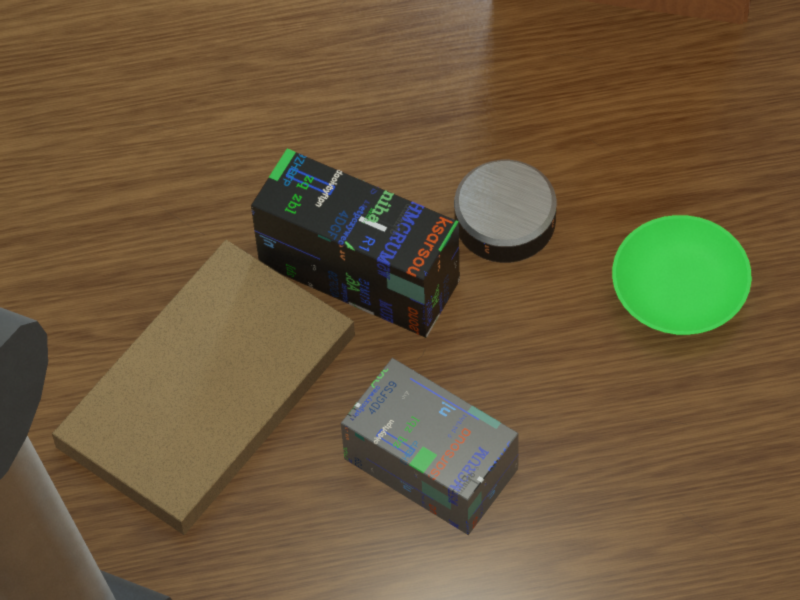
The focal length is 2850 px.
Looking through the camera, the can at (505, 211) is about 2.36 m away.
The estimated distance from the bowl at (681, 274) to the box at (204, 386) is 0.41 m.
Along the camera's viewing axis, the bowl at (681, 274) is 2.36 m out.
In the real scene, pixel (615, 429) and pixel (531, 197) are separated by 0.21 m, point to point.
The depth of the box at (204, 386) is 2.29 m.
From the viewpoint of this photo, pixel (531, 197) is 2.36 m away.
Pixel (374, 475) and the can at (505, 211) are 0.25 m apart.
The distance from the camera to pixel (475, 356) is 2.33 m.
